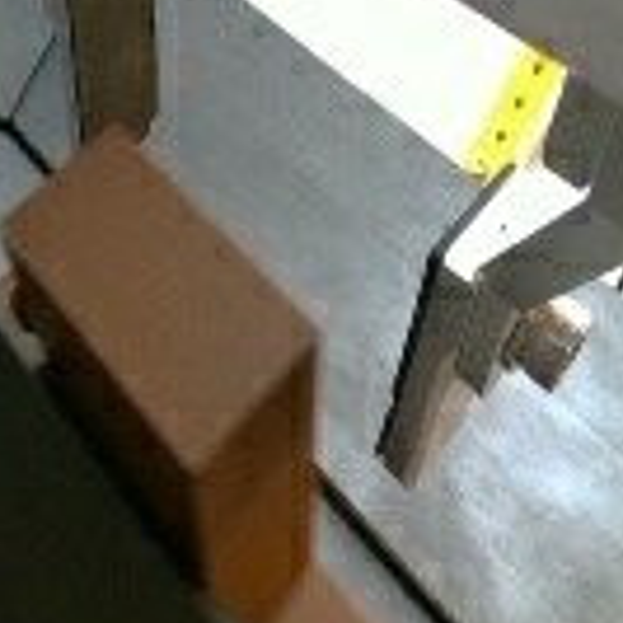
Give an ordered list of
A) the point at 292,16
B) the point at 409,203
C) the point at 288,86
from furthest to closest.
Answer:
the point at 292,16 → the point at 288,86 → the point at 409,203

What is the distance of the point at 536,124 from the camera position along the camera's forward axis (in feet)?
1.756

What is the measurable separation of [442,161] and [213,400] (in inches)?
15.70

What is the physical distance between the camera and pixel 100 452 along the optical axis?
15.1 cm

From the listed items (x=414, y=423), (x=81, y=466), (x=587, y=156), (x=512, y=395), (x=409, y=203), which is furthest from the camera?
(x=409, y=203)

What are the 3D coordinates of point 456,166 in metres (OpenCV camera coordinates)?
(0.090, -0.068, 0.496)

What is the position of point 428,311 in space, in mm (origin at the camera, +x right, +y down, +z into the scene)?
(17, 0, 111)

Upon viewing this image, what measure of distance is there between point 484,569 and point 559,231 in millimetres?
283

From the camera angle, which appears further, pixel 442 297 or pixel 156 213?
pixel 156 213

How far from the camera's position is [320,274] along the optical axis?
447mm

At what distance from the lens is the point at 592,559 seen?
0.367 meters

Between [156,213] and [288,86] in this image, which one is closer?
[156,213]

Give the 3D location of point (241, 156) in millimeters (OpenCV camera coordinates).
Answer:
(-48, -76, 494)

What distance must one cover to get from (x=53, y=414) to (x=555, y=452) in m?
0.304

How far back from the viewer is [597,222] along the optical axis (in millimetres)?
97

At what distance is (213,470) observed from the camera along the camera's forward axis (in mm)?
119

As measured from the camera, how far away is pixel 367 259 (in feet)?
1.493

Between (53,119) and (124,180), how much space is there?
0.395 meters

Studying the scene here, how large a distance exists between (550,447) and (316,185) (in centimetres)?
18.7

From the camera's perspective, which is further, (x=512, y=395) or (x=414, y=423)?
(x=512, y=395)

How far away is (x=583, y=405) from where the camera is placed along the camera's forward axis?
0.412 m

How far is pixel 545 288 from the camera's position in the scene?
103mm

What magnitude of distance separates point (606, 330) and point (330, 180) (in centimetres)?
17.5
